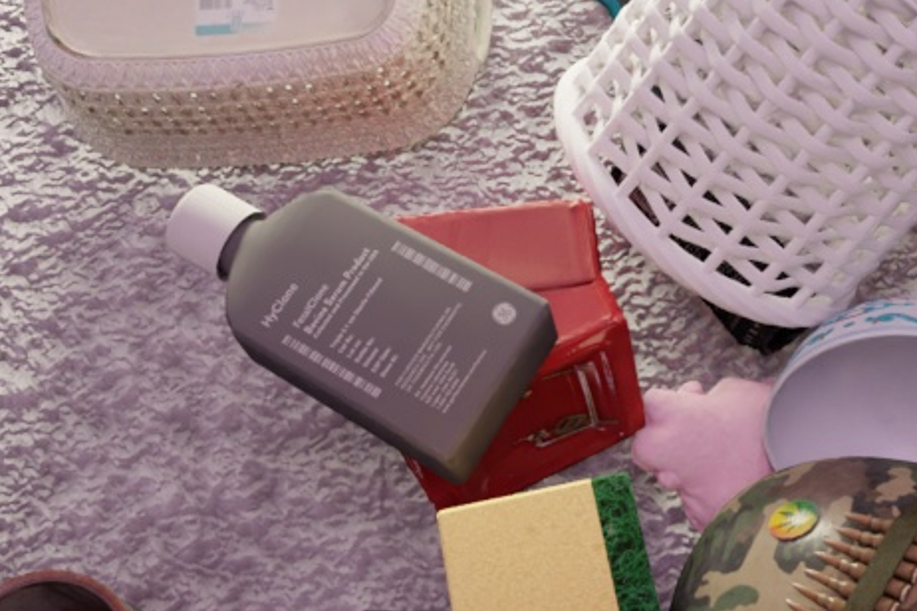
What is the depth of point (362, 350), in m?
0.789
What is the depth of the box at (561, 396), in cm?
91.3
